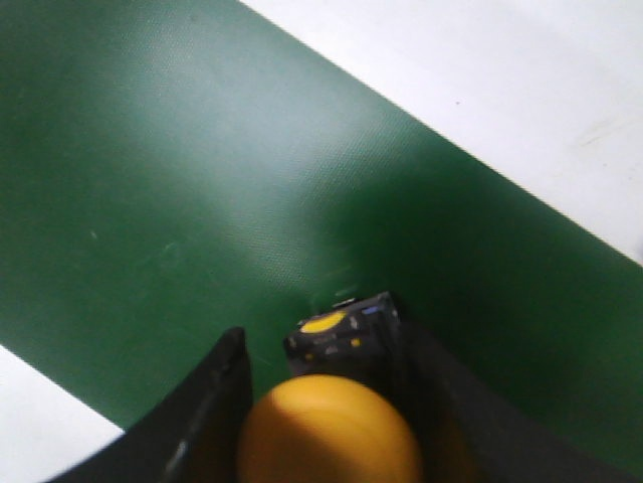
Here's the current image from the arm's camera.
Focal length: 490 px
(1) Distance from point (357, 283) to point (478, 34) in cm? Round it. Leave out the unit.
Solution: 14
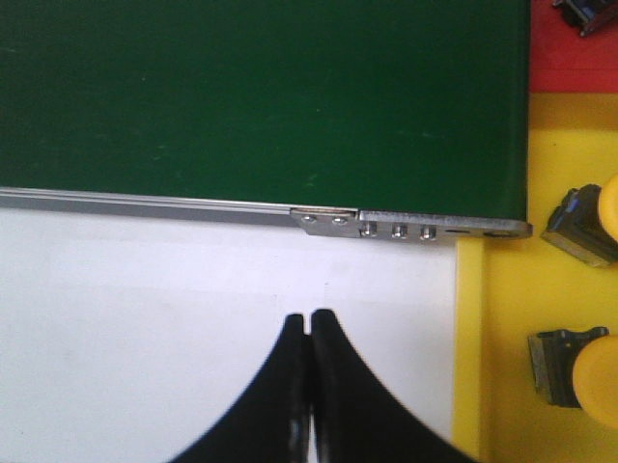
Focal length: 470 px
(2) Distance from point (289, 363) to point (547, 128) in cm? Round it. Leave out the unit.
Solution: 26
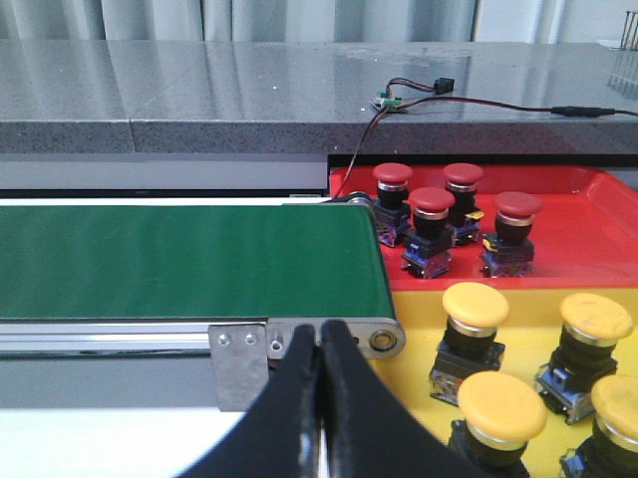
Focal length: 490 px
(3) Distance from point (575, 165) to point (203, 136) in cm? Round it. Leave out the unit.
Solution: 43
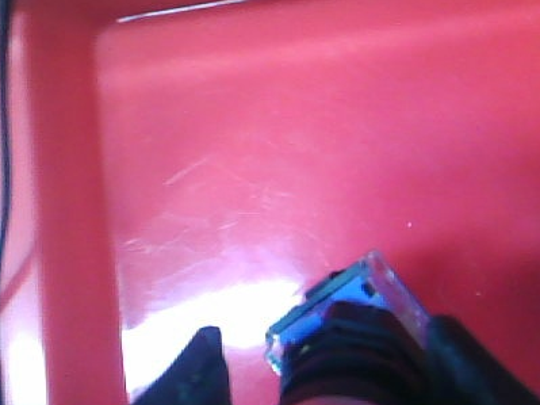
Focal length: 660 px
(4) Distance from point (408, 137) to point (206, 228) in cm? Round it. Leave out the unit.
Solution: 7
